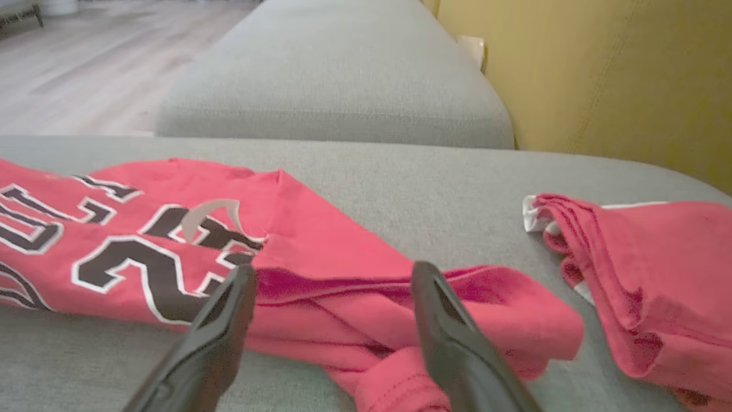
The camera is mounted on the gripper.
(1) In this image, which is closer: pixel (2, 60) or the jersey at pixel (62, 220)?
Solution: The jersey at pixel (62, 220)
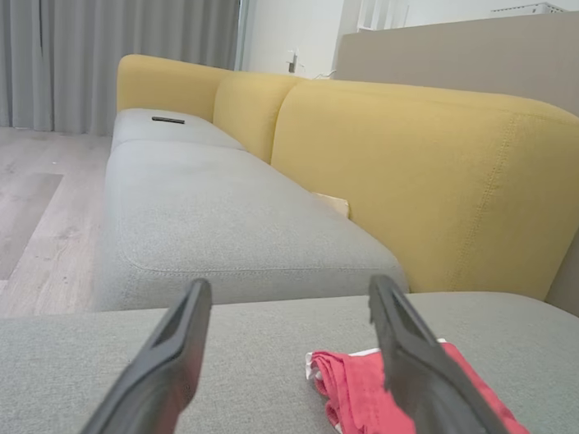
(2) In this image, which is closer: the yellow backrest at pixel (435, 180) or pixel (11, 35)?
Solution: The yellow backrest at pixel (435, 180)
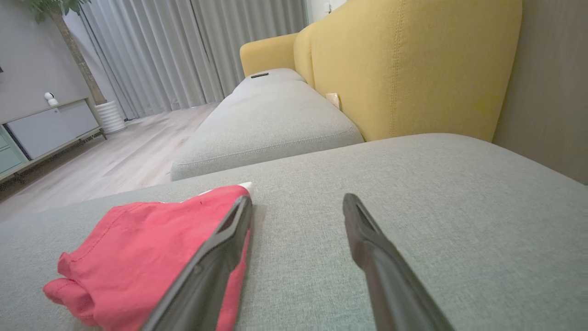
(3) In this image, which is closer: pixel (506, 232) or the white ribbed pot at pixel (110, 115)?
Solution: Pixel (506, 232)
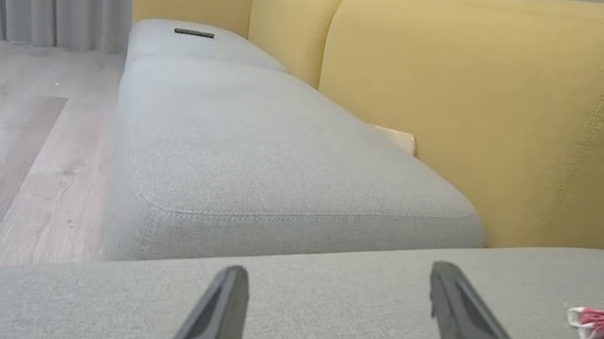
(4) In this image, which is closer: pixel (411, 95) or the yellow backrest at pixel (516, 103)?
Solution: The yellow backrest at pixel (516, 103)
